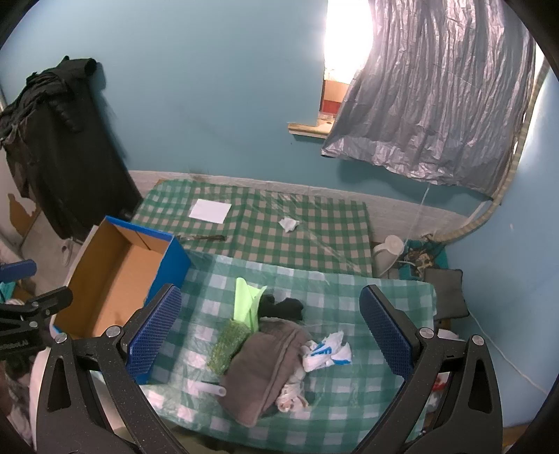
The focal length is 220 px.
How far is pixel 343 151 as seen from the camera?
2.306ft

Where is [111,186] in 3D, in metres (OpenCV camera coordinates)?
(-0.944, -0.234, 1.011)

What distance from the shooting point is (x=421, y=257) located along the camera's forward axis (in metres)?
1.101

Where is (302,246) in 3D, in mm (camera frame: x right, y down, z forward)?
(133, 84, 883)

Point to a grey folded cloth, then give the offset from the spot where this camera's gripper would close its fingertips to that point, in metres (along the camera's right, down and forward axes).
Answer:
(265, 366), offset (-0.009, 0.177, 0.149)

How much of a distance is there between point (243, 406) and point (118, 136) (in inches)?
51.73

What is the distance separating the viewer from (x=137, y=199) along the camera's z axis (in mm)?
1285

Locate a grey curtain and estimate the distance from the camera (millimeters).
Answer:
(436, 104), 476 millimeters

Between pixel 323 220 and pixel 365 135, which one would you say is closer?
pixel 365 135

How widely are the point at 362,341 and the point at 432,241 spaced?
110.2cm

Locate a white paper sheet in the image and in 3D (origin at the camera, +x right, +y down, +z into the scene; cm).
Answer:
(210, 210), at (-28.7, -7.5, 100.4)

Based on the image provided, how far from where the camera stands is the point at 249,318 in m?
0.364

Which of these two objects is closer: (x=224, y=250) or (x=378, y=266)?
(x=224, y=250)

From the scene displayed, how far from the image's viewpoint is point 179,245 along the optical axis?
1.341 feet

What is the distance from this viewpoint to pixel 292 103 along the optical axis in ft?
2.267

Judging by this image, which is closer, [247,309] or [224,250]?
[247,309]

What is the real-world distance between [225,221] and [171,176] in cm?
47.6

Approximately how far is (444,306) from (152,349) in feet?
4.058

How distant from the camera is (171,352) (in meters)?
0.343

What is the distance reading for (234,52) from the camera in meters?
0.551

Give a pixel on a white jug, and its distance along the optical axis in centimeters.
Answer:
[388,251], 97.9 centimeters

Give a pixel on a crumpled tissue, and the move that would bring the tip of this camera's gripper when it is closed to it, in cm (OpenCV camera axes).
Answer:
[288,223], offset (7.5, -4.7, 80.3)
